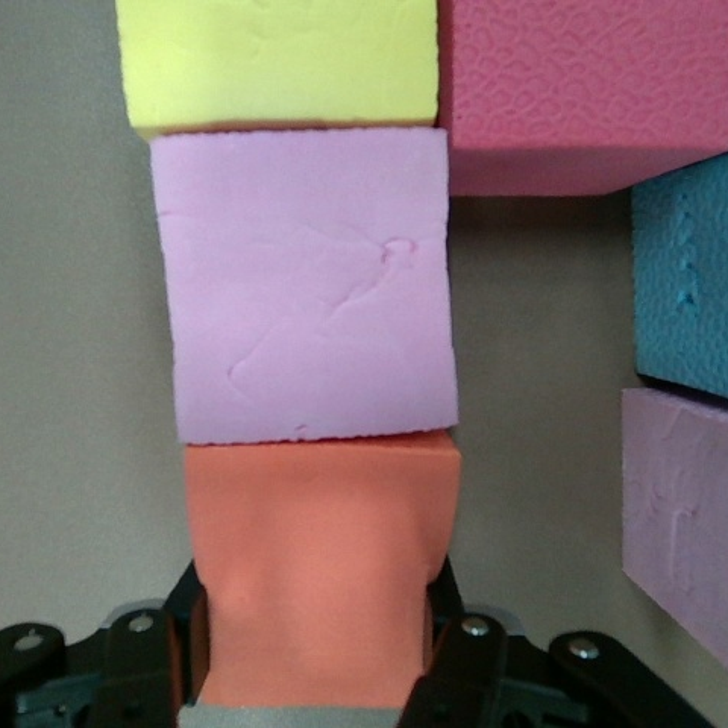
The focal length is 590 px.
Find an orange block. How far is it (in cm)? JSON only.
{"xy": [322, 571], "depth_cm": 13.2}
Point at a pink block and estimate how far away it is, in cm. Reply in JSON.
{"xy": [310, 281], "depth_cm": 12.0}
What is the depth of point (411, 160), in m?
0.118
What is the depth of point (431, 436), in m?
0.133
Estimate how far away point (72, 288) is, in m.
0.176
